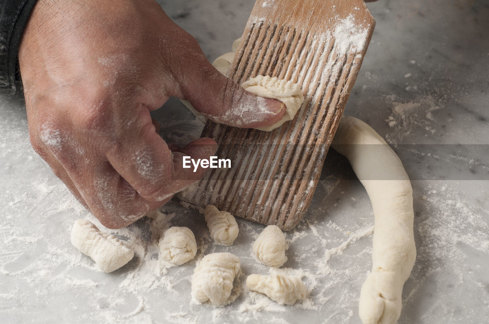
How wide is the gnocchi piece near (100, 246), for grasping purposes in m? 0.018 m
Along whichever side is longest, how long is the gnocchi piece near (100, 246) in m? 0.037 m
